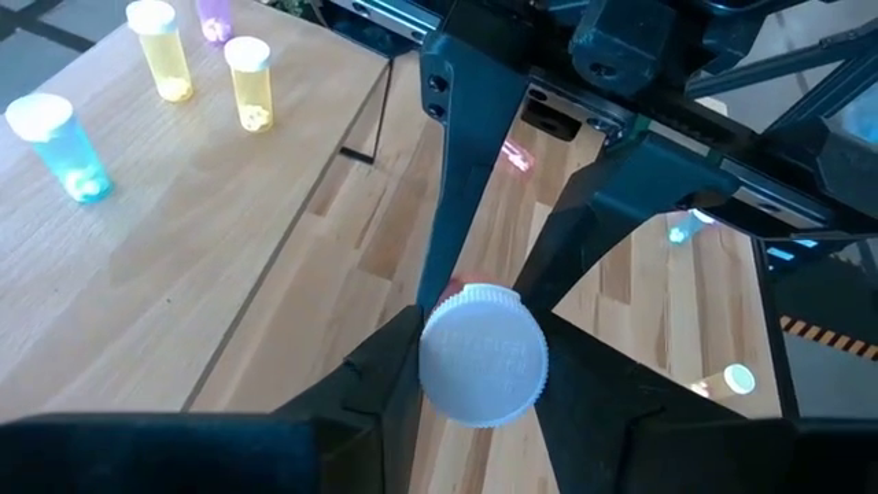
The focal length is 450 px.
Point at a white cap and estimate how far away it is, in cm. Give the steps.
Location: (483, 371)
Opposite edges: (441, 305), (522, 412)
Span in pixels = sqrt((522 - 441)**2 + (412 - 305)**2) = 134 px
Real span ~ 2.7 cm
Distance from the camera = focal length * real span / span in pixels = 450 * 2.7 / 134 = 9.1 cm
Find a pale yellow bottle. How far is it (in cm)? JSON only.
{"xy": [248, 52], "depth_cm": 27.6}
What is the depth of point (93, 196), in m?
0.264
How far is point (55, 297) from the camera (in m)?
0.232
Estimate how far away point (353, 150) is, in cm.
52.7
